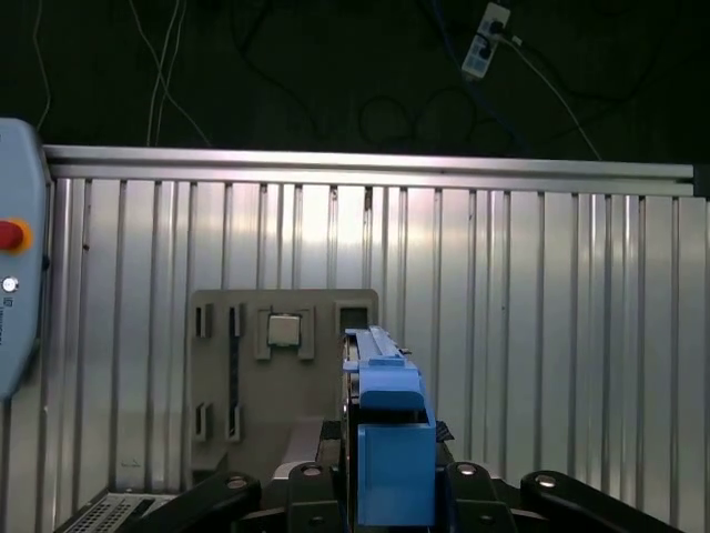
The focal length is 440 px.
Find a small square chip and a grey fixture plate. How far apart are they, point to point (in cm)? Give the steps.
Small square chip: at (284, 331), depth ≈ 47.7 cm
Grey fixture plate: at (276, 390), depth ≈ 48.6 cm
Offset across the image ≈ 6.7 cm
Depth offset = 48.6 - 47.7 = 0.9 cm
Total distance = √(offset across the image² + depth offset²) = √(6.7² + 0.9²) = 6.8 cm
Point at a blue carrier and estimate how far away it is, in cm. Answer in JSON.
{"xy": [387, 444], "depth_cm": 11.5}
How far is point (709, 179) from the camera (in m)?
0.511
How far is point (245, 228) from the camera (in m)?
0.501
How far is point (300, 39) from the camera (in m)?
1.347
